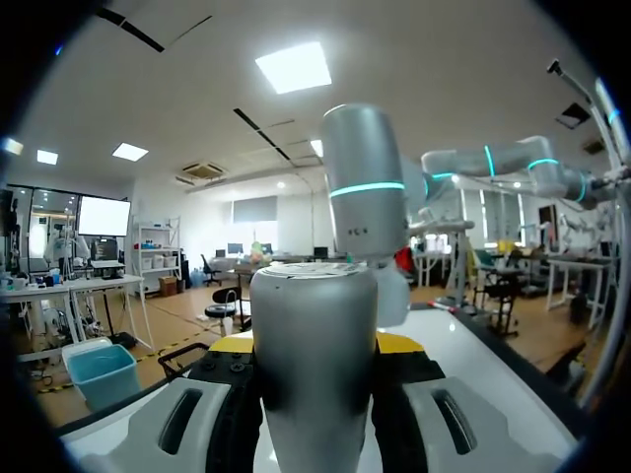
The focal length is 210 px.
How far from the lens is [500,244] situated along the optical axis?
10.062 feet

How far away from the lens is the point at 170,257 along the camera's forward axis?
3.804 m

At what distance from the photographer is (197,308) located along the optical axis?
9.324 ft

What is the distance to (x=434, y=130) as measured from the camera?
2.422 meters

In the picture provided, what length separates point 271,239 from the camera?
5133mm

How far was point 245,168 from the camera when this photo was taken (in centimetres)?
396.2

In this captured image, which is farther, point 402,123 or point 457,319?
point 402,123

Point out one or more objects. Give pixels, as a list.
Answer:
- upright silver probe (313, 374)

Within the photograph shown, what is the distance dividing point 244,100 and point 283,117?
61.9cm

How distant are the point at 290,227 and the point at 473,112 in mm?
4479

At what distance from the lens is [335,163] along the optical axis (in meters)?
0.231

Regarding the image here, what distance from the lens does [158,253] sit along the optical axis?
3.681 meters

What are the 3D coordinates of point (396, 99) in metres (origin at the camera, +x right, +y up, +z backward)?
(0.884, 1.679, -1.876)

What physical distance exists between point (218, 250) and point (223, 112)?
13.333 feet

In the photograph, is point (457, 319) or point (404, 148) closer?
point (457, 319)

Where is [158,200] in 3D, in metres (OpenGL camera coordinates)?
(-3.777, 1.009, -3.711)

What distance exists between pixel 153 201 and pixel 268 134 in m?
3.261
